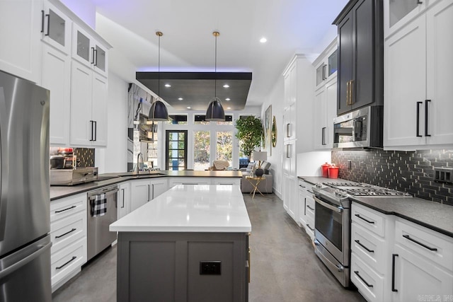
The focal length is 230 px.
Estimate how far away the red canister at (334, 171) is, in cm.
371.1
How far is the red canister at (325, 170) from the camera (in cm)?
388.3
